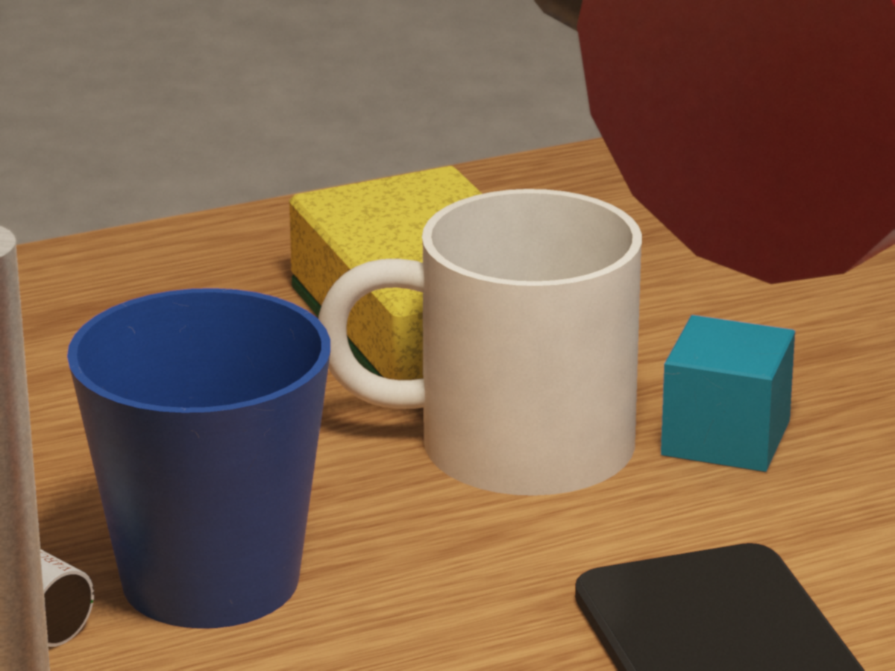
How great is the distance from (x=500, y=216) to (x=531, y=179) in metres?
0.202

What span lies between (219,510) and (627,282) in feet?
0.560

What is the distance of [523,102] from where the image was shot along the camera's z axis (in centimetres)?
283.0

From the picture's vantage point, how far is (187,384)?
0.967m

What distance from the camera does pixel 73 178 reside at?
268.0cm

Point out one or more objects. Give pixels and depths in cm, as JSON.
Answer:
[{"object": "mug", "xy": [513, 344], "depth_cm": 98.4}]

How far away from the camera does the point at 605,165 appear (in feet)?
4.105

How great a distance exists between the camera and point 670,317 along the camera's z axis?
3.697 ft

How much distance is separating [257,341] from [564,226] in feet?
0.450

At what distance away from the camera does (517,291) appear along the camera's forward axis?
974 mm

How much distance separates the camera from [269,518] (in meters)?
0.922

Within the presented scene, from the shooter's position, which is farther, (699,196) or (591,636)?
(591,636)

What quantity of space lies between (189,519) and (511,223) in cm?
19.2

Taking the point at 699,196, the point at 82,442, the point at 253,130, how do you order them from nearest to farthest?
the point at 699,196 < the point at 82,442 < the point at 253,130

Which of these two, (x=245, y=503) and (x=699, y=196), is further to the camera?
(x=245, y=503)

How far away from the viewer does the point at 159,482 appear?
0.905 m

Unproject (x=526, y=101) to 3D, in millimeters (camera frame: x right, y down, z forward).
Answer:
(77, -225, 2832)

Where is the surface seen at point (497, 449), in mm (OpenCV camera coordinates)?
(17, 39, 1005)
